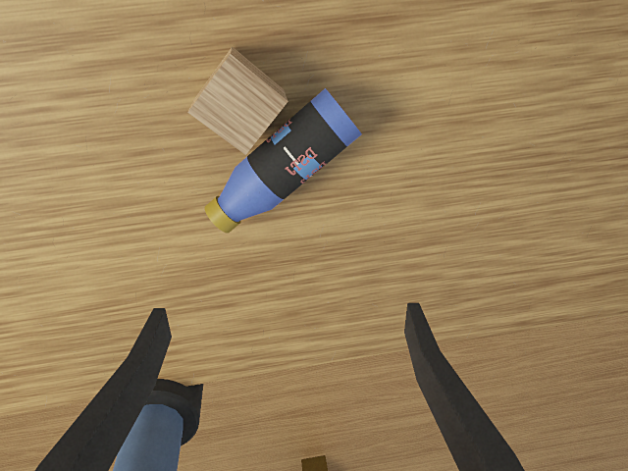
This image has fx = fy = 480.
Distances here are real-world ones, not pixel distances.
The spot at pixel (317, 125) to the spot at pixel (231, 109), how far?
6.5 centimeters
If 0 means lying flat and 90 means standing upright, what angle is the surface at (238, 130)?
0 degrees
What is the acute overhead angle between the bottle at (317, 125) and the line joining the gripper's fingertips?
39 degrees
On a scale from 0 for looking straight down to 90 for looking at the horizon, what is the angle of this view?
28 degrees
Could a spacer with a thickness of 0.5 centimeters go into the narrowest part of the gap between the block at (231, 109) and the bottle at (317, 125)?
Yes
